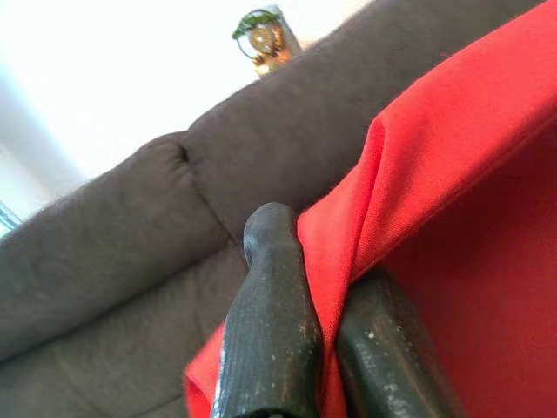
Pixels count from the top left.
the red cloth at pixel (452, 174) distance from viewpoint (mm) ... 59
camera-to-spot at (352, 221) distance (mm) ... 62
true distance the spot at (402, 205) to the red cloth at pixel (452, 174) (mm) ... 10
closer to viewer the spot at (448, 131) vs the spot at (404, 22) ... spot at (448, 131)
